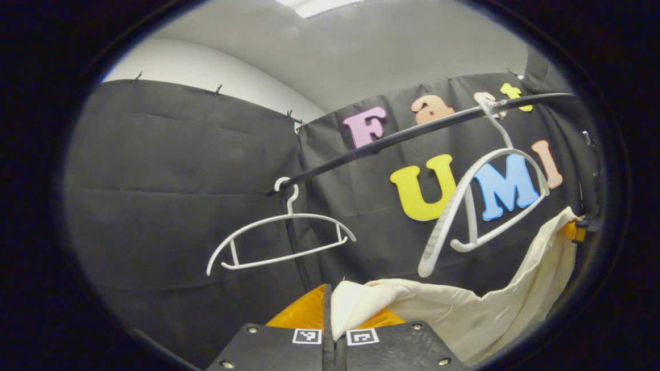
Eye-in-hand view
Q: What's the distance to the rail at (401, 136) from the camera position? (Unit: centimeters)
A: 26.1 cm
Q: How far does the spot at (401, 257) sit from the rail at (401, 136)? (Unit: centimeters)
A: 68.9 cm
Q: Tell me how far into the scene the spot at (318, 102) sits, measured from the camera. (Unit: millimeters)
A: 2702 mm
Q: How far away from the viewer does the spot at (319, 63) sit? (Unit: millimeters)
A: 1860 mm
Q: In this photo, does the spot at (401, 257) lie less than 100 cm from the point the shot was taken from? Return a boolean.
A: true
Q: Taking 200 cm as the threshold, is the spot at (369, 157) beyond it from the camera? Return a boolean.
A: false
